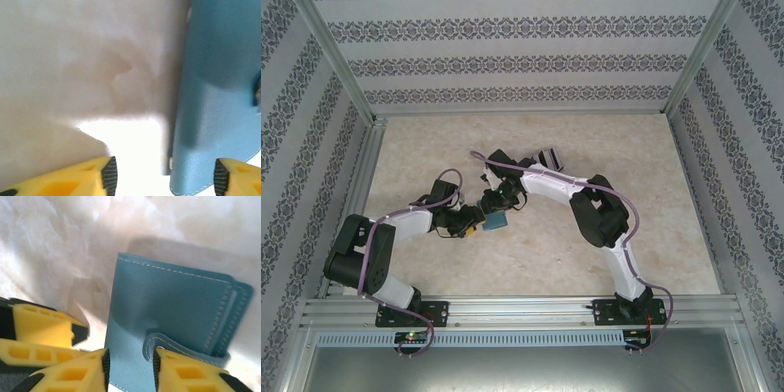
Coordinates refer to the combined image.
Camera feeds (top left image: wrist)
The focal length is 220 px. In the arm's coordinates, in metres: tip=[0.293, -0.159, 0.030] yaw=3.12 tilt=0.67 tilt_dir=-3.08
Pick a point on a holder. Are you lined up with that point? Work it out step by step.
Holder: pixel (236, 78)
Going straight down, the gripper lands at: (144, 148)
Gap right in the picture ≈ 0.031 m
Gap up in the picture ≈ 0.035 m
Picture right, in the arm's axes = (cos(yaw), sin(yaw)) = (cos(3.12), sin(3.12)) = (-1.000, 0.022)
Picture up, in the arm's axes = (-sin(yaw), cos(yaw)) = (-0.022, -1.000)
Move = gap right · picture right + gap up · picture up = 0.031 · (-1.000, 0.022) + 0.035 · (-0.022, -1.000) = (-0.032, -0.034) m
Goal = tip + move = (0.293, -0.159) + (-0.032, -0.034) = (0.261, -0.193) m
Length of the move = √((-0.032)² + (-0.034)²) = 0.047 m
Lined up (within 0.02 m)? 0.047 ≥ 0.02, so no
